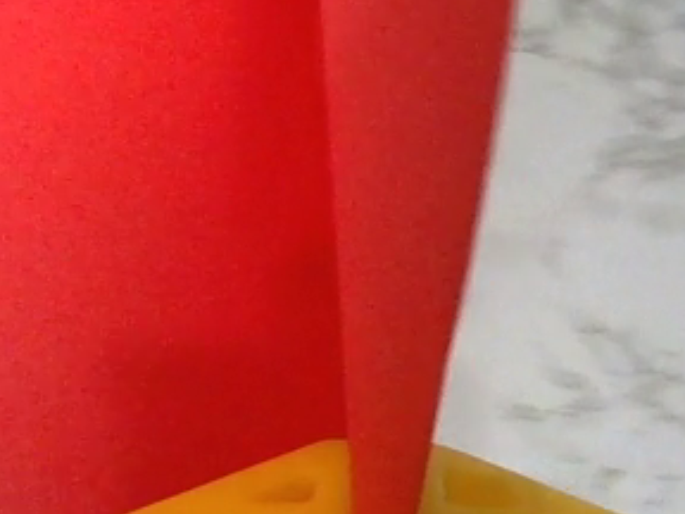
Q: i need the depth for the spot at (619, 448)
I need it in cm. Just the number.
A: 36.0
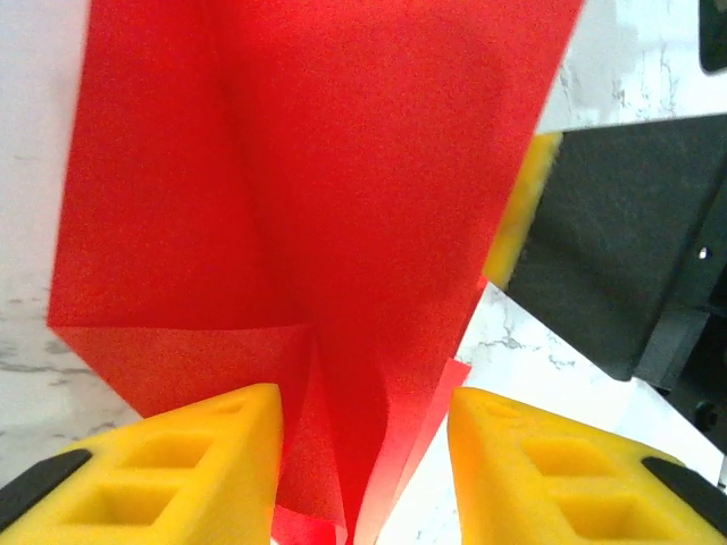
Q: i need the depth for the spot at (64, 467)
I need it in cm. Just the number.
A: 6.1
